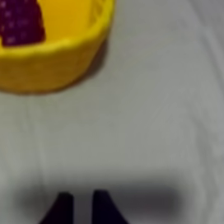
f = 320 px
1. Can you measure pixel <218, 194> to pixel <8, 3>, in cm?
Best guess: 30.0 cm.
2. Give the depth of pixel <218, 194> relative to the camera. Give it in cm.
Estimated at 31.2 cm.
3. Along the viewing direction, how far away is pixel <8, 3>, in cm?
Pixel <8, 3> sits about 31.9 cm away.
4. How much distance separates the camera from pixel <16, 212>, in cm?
The depth is 29.1 cm.
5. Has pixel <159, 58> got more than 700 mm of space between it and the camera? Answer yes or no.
no
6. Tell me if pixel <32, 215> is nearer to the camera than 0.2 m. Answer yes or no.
no
